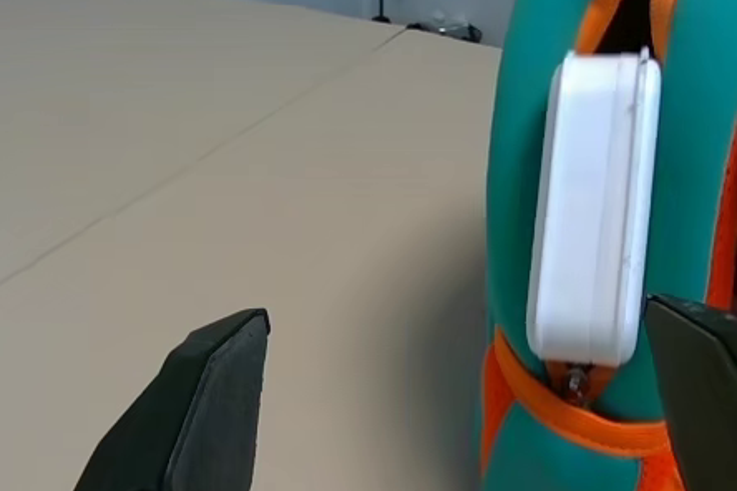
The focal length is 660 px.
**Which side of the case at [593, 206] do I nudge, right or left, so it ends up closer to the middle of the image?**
right

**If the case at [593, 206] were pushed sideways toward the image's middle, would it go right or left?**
left

